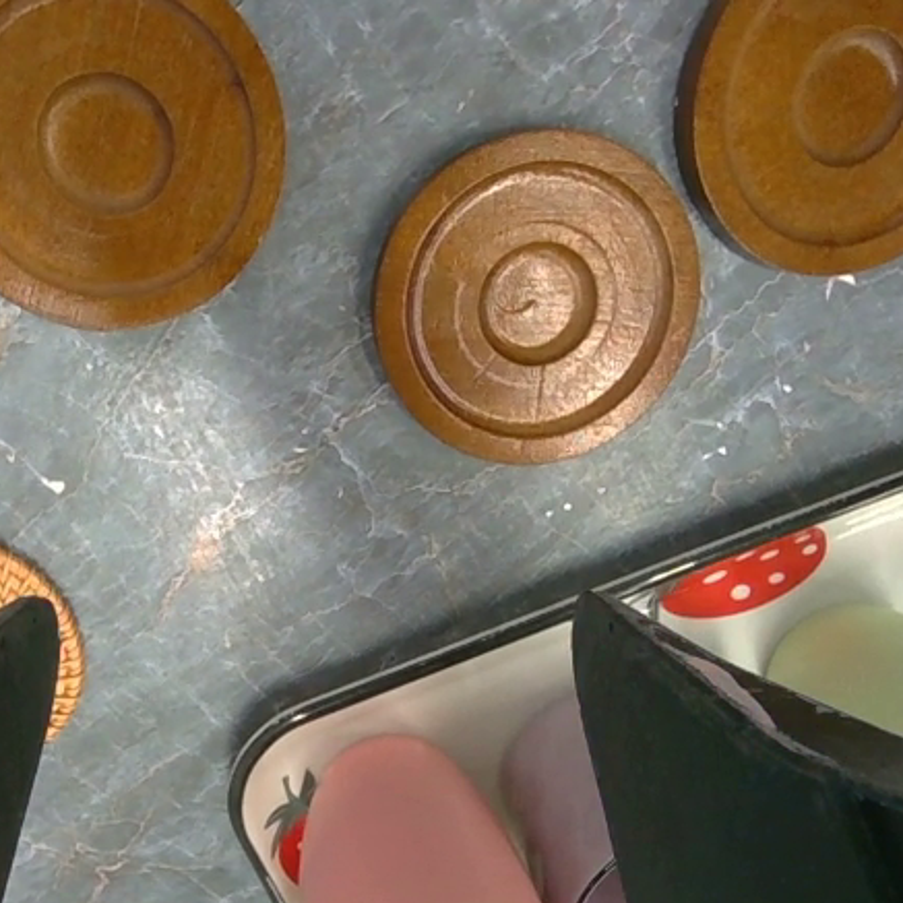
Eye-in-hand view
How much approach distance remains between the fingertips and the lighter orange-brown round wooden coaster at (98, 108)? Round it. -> 0.18 metres
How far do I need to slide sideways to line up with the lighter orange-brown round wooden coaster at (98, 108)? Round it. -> left 0.06 metres
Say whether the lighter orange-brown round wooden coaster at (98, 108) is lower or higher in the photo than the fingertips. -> higher
